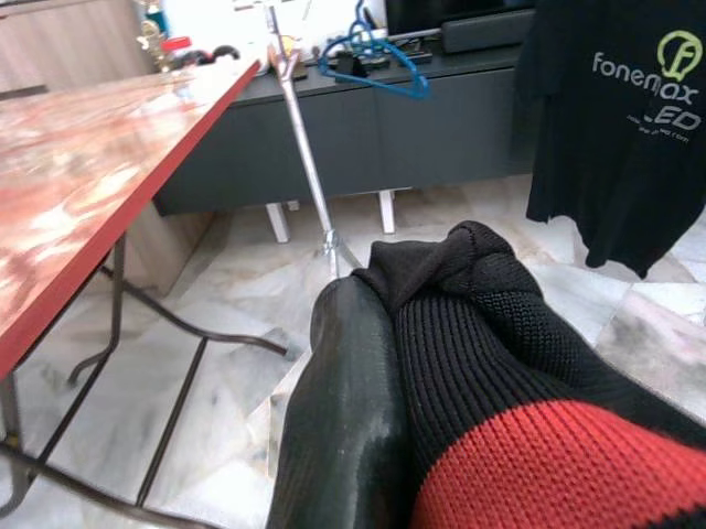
Q1. How much distance separates the camera from point (185, 513)? No need to be exact.
A1. 88 cm

Q2. Seen from the camera, which is farther off, point (126, 464) or point (660, 46)?
A2. point (126, 464)

Q3. How much greater is the camera distance to point (678, 105) than to point (570, 342)? No need to be exact.
A3. 66 cm

Q4. is point (660, 157) further away than 200 cm from cam
Yes or no?
A4. no

